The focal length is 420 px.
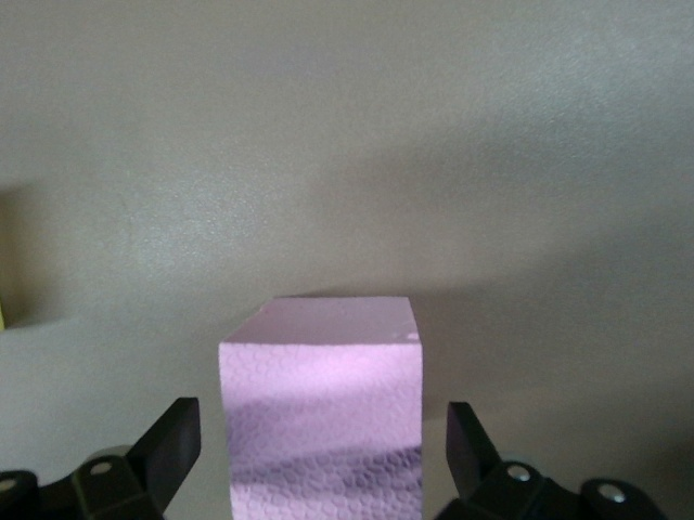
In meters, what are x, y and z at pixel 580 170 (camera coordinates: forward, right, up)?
(0.169, 0.093, 0.038)

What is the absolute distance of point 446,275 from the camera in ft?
0.59

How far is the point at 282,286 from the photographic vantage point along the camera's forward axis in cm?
18.5

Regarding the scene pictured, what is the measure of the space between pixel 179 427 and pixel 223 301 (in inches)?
2.57

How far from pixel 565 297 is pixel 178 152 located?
17.6 cm

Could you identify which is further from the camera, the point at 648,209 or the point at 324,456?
the point at 648,209

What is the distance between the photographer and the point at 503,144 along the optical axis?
169 millimetres

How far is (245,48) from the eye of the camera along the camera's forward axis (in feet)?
0.56

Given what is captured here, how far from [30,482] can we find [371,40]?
17.7cm

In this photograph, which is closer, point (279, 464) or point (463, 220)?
point (279, 464)

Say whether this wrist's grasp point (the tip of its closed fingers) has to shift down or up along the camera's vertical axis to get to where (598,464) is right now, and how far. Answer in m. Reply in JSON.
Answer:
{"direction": "down", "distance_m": 0.029}

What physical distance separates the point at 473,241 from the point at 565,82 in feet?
0.23

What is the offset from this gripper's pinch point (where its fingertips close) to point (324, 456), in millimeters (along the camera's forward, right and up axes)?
(-37, 3, 4)

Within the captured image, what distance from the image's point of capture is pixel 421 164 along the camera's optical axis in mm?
173

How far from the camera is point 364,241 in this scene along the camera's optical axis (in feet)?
0.59

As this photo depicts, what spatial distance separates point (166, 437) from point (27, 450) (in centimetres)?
14.1

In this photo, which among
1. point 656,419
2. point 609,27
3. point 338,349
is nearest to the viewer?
point 338,349

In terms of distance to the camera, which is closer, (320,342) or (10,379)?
(320,342)

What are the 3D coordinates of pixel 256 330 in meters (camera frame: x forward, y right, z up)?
(0.137, -0.031, -0.022)

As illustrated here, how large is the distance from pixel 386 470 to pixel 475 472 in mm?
26

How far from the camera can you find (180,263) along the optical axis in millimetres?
186

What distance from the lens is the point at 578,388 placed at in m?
0.18

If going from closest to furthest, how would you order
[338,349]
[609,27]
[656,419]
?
1. [338,349]
2. [609,27]
3. [656,419]

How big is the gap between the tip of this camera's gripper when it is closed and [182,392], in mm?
76

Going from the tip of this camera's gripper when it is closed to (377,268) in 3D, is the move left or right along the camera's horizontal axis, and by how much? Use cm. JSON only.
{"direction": "right", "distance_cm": 2.2}

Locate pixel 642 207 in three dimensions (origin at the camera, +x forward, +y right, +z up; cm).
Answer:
(17.0, 11.9, 2.3)

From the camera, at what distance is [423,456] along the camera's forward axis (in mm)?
194
